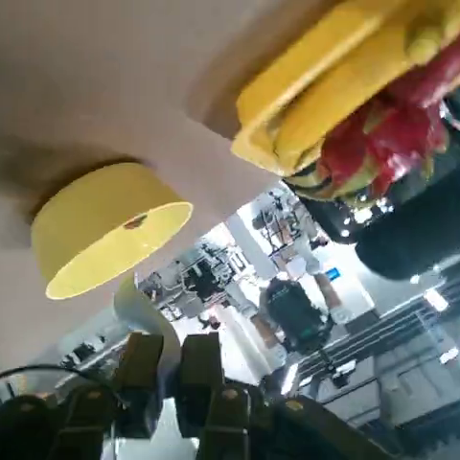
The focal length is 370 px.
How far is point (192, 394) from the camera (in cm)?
11.7
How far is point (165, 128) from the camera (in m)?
0.247
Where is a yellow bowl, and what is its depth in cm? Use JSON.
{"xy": [104, 222], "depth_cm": 21.2}
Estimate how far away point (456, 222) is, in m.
1.041
